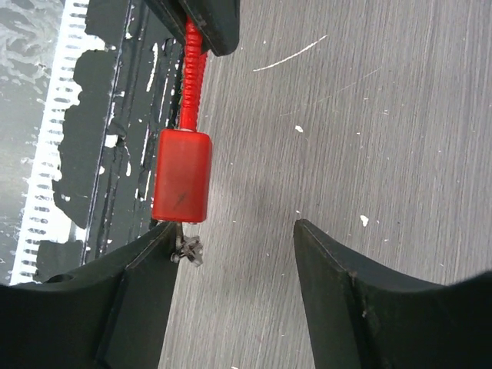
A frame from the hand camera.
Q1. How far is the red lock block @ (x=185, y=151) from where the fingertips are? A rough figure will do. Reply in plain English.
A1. Around 6cm to the red lock block @ (x=185, y=151).

